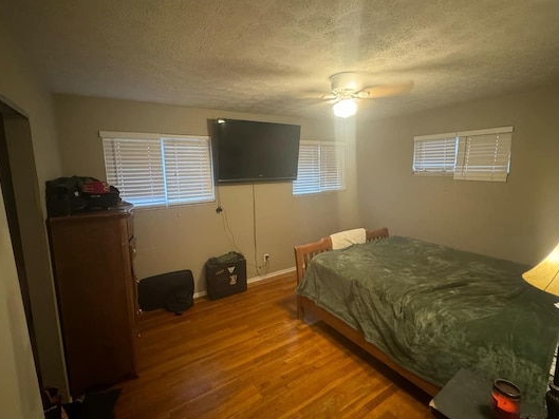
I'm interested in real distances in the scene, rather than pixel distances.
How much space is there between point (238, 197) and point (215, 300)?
134cm

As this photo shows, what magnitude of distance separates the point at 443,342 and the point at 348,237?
163cm

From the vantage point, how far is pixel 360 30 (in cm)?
140

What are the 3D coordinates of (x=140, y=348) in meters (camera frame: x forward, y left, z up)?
(2.43, 1.26, -1.25)

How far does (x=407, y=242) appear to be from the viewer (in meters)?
3.34

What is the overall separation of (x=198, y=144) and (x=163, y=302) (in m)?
1.93

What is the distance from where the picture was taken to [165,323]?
286 cm

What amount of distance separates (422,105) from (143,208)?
3.51 m

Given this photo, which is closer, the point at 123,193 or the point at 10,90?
the point at 10,90

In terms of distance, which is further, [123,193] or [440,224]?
[440,224]

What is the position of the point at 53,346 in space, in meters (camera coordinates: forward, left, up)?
(1.82, 1.52, -0.92)

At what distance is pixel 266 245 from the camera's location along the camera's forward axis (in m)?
3.92

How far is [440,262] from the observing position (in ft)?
8.76

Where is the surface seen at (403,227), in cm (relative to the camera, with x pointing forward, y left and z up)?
(395, -187, -26)

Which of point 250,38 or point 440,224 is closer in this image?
point 250,38

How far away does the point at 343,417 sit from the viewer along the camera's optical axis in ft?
5.74

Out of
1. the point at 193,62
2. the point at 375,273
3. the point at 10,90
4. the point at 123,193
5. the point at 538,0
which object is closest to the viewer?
the point at 538,0

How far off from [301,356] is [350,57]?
2385 millimetres

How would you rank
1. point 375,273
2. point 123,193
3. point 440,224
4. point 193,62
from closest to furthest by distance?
1. point 193,62
2. point 375,273
3. point 123,193
4. point 440,224

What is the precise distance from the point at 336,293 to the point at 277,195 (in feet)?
6.11

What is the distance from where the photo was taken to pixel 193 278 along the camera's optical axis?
11.1 ft

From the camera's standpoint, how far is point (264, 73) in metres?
2.04

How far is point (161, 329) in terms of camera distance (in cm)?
274
